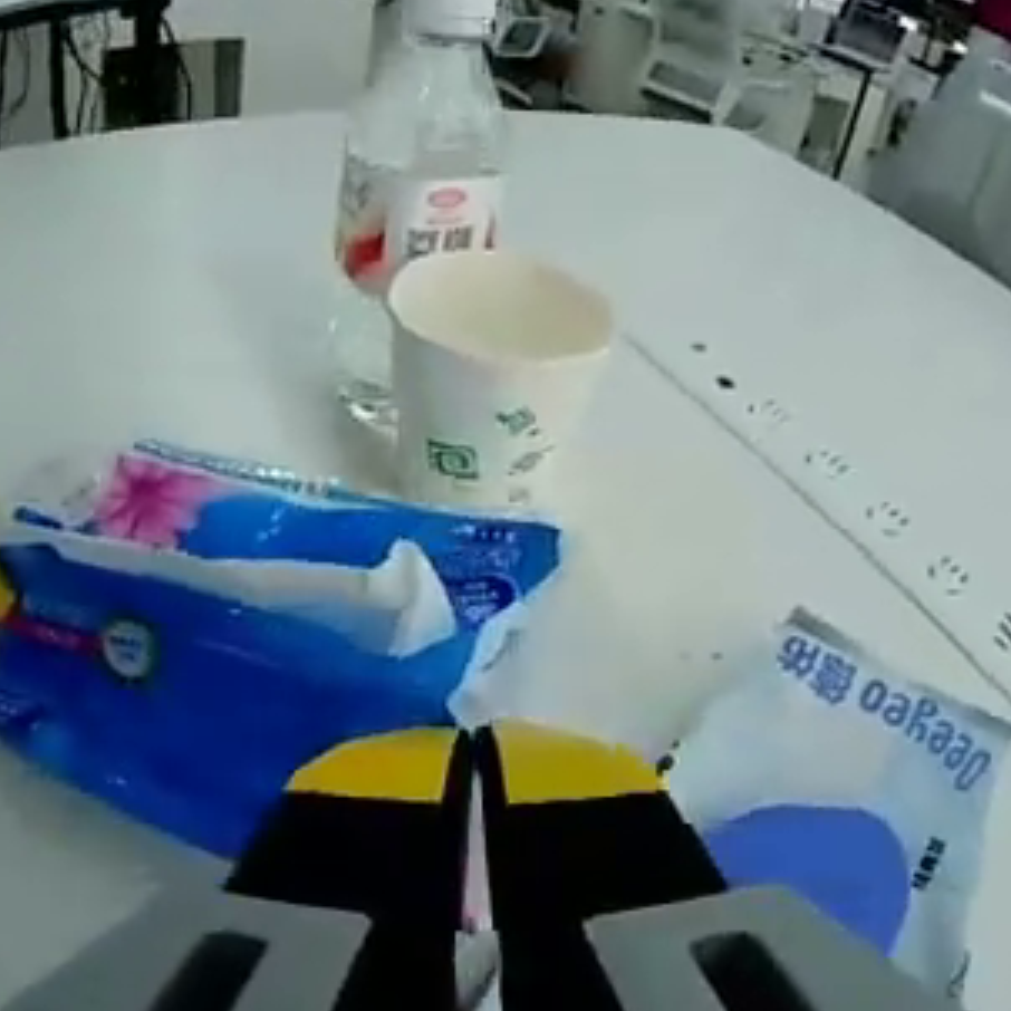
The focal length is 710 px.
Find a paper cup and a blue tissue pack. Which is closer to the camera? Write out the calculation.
Paper cup: pixel (503, 343), depth ≈ 23.0 cm
Blue tissue pack: pixel (175, 697), depth ≈ 14.7 cm
Depths: 14.7 < 23.0
Closer to the camera: blue tissue pack
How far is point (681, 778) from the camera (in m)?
0.175
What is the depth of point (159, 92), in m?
0.811
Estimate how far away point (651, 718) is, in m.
0.207
